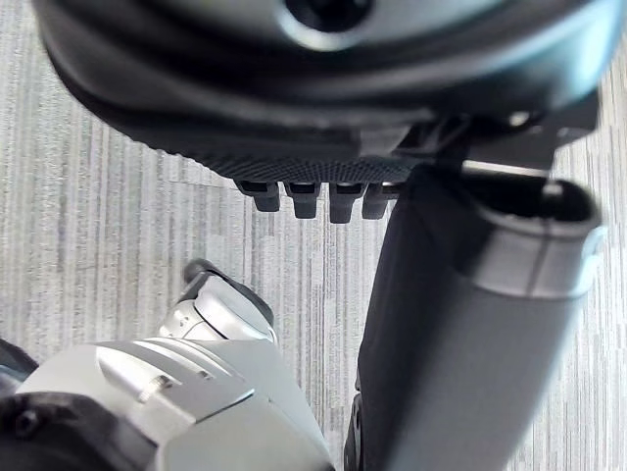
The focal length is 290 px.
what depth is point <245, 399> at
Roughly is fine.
Point <245, 399> sits about 16 cm away.
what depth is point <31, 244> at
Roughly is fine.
About 45 cm.
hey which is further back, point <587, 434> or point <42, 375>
Point <587, 434> is more distant.
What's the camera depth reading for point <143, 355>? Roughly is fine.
I'd estimate 14 cm.
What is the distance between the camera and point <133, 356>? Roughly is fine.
Depth: 14 cm.
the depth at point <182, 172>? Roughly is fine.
About 54 cm.
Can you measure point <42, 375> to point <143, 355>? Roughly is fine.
About 4 cm apart.
